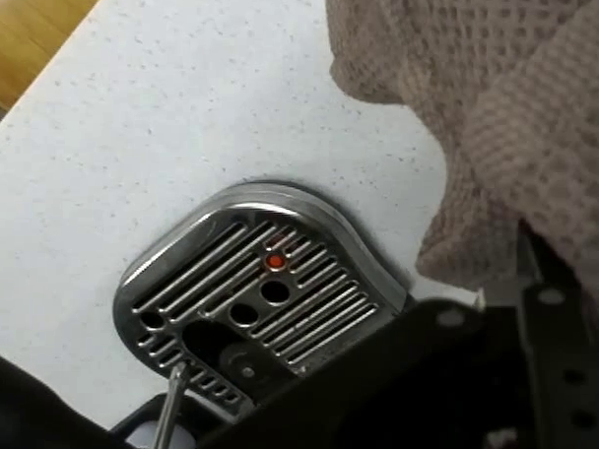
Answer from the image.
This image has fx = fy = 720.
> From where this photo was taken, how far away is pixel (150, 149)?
493 millimetres
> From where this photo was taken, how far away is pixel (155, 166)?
499 millimetres
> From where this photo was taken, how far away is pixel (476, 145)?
142 millimetres
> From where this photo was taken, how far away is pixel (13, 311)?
603 millimetres
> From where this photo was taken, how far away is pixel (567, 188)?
129 millimetres
